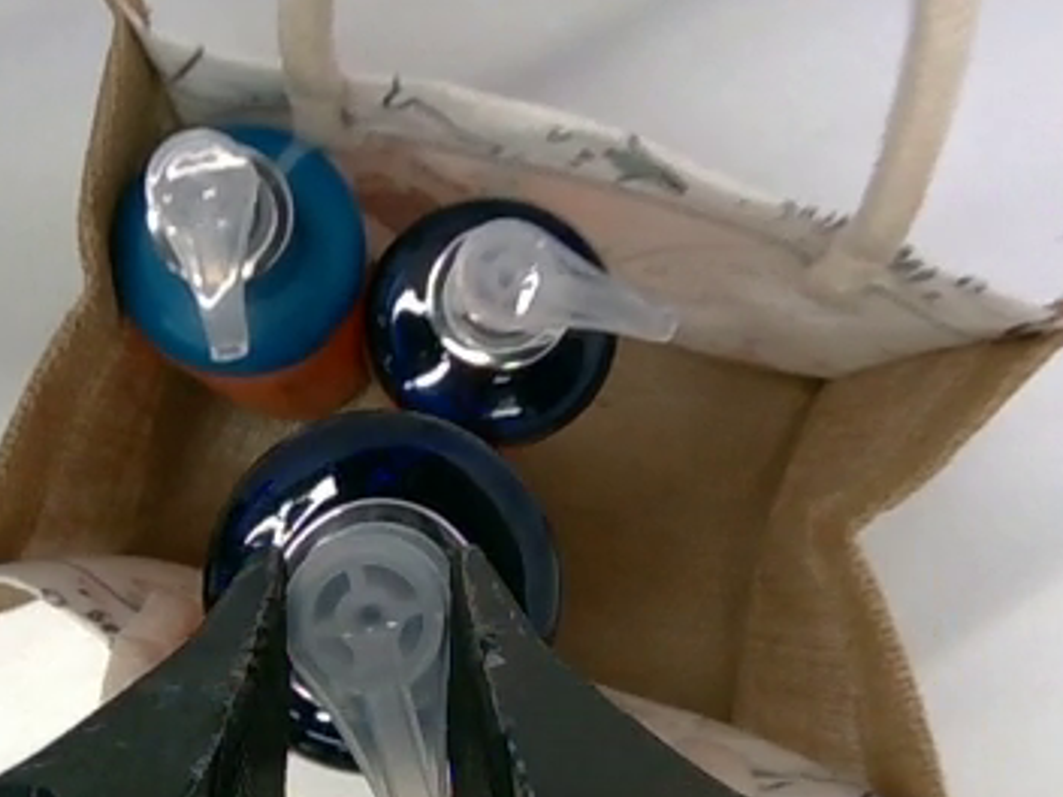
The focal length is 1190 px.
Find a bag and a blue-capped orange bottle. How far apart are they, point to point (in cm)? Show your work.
Bag: at (819, 439), depth ≈ 33.7 cm
Blue-capped orange bottle: at (237, 230), depth ≈ 21.0 cm
Difference in the image plane ≈ 15.4 cm
Depth difference = 33.7 - 21.0 = 12.7 cm
Straight-line distance = sqrt(difference in the image plane^2 + depth difference^2) = sqrt(15.4^2 + 12.7^2) = 20.0 cm
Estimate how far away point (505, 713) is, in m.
0.092
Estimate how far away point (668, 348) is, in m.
0.384
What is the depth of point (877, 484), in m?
0.244
